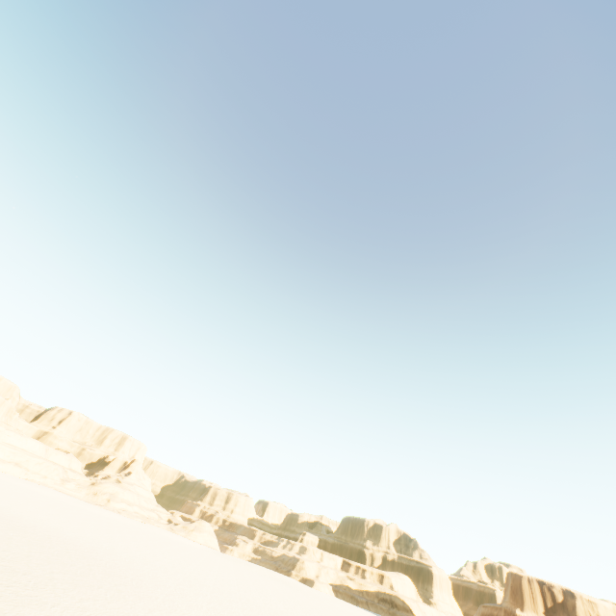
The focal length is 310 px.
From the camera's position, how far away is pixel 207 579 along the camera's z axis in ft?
102

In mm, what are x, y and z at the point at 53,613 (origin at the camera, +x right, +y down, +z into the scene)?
(-9047, 10860, 10945)

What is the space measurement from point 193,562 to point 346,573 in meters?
57.8

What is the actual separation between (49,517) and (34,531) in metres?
13.2

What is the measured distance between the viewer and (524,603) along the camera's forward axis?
194 ft

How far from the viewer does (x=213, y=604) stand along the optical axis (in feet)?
70.3

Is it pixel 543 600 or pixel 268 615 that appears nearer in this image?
pixel 268 615

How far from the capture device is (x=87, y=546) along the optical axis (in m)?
25.0

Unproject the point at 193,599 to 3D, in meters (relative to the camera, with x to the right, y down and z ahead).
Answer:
(-7.76, 19.82, 20.97)

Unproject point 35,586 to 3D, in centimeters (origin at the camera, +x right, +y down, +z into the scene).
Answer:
(-1127, 1151, 1272)

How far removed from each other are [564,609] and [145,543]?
75407 millimetres

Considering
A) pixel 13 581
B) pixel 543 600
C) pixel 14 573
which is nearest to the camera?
pixel 13 581

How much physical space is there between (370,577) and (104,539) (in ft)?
244

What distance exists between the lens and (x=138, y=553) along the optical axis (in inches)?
1214

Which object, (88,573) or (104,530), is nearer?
(88,573)

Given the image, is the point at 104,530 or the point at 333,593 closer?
the point at 104,530

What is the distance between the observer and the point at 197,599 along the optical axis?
21.4m

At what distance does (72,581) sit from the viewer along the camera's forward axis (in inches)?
594

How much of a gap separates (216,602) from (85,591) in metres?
12.3

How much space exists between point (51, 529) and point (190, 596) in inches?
569

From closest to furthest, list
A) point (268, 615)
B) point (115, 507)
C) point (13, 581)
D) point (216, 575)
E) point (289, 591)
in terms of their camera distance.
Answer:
point (13, 581) → point (268, 615) → point (216, 575) → point (289, 591) → point (115, 507)

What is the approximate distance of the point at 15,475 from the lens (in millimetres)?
70000

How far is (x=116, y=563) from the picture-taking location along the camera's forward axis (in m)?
22.8
